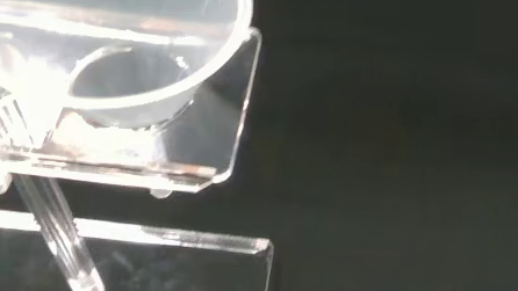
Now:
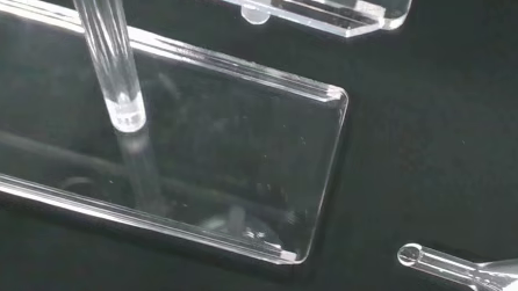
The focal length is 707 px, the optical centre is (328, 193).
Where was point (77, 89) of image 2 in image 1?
[47, 277]
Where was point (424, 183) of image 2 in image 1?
out of view
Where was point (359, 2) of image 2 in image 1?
[200, 168]
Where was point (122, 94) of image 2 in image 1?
[80, 272]
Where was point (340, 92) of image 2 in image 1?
[267, 242]
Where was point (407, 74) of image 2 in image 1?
[322, 219]
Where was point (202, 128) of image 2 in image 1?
[153, 290]
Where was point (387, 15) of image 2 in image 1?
[217, 173]
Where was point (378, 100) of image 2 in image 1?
[300, 244]
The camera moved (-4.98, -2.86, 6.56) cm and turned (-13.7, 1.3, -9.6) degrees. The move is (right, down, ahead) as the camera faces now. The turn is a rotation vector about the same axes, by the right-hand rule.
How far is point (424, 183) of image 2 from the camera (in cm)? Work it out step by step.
Match in image 1: out of view, so can't triangulate
Estimated depth ≈ 35.7 cm
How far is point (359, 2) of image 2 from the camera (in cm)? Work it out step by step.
Match in image 1: (200, 168)
Lens distortion: small
Without the rotation = (200, 168) rotated by (13.7, -1.3, 9.6) degrees = (198, -30)
Parallax in x = 198 − 359 = -161 px
Pixels from centre = 198 − 328 = -130 px
Depth = (focal length × move right − pixels from centre × move ahead) ÷ parallax = (707 × (-4.98) − (-130) × 6.56) ÷ (-161) = (-3520.86 − (-852.8)) ÷ (-161) = -2668.06 ÷ (-161) = 16.6 cm
